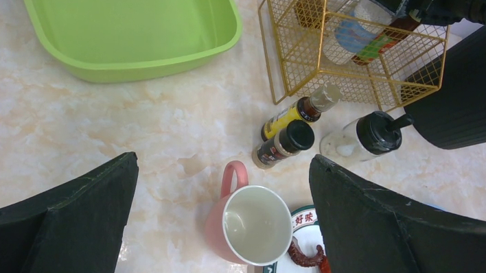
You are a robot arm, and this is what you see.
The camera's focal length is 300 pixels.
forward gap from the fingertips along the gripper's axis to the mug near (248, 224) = 7 centimeters.
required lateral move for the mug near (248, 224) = Right.
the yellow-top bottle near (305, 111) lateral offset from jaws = Right by 11 centimeters.
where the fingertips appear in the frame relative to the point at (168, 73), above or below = Below.
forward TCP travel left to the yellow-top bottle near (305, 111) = 18 centimeters.
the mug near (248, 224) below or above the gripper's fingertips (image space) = Below.
